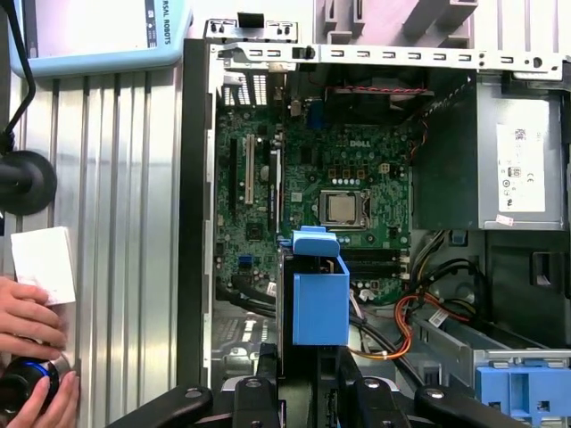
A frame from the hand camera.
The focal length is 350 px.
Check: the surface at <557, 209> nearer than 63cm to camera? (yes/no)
yes

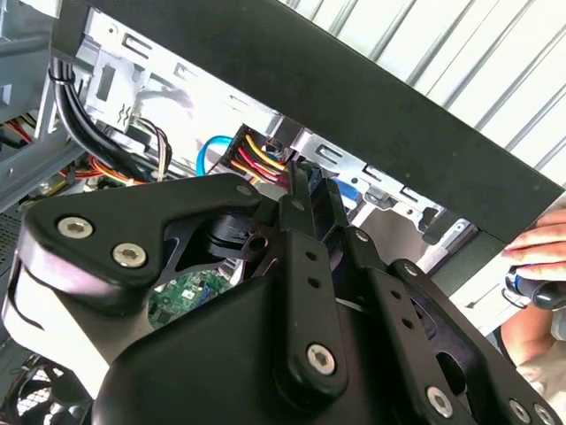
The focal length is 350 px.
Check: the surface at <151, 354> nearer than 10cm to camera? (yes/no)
yes

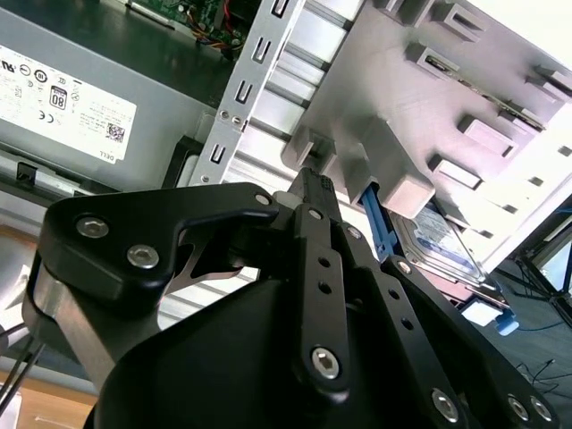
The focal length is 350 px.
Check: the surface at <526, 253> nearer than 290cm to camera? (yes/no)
yes

